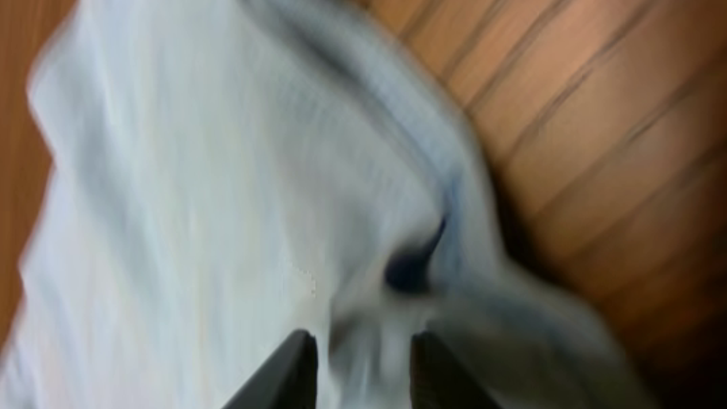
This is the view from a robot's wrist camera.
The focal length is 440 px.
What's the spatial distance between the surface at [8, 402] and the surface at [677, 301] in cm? 46.7 cm
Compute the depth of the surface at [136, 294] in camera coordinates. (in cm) 17.8 cm
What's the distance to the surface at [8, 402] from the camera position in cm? 35.7 cm
